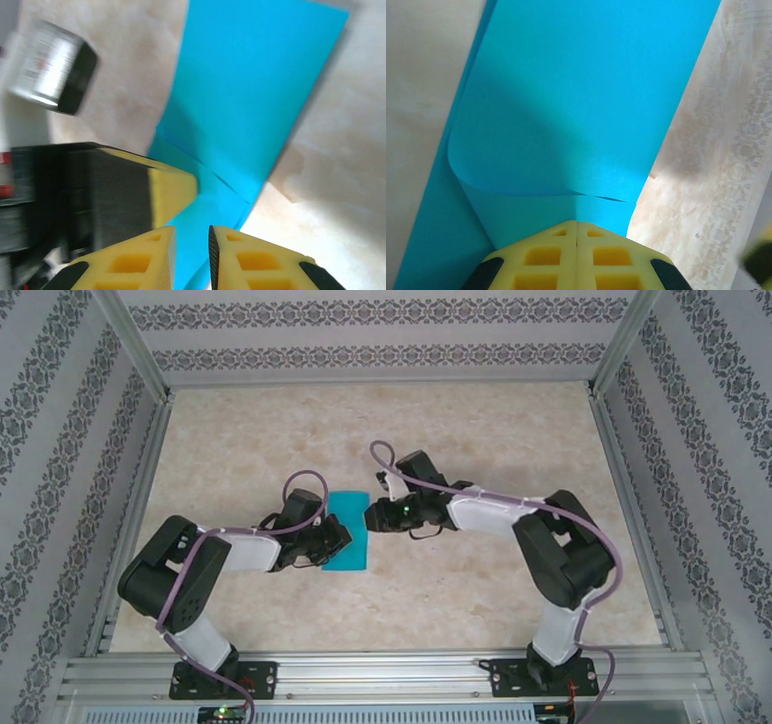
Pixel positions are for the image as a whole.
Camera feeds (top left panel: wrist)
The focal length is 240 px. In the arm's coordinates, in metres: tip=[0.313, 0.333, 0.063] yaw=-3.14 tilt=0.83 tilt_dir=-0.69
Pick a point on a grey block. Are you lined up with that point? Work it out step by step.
Grey block: at (52, 66)
Going straight down, the gripper lands at: (255, 212)
Error right in the picture: about -0.073 m
Error up in the picture: about 0.079 m
Picture right, in the arm's axes = (cos(yaw), sin(yaw)) = (cos(-3.14), sin(-3.14)) = (-1.000, -0.002)
Picture up, in the arm's axes = (-sin(yaw), cos(yaw)) = (0.002, -1.000)
Move = error right * picture right + error up * picture up = -0.073 * (-1.000, -0.002) + 0.079 * (0.002, -1.000) = (0.073, -0.079) m
Goal = tip + move = (0.313, 0.333) + (0.073, -0.079) = (0.386, 0.254) m
Length of the move = sqrt(0.073^2 + (-0.079)^2) = 0.108 m
Lined up (within 0.02 m)? 0.108 >= 0.02, so no
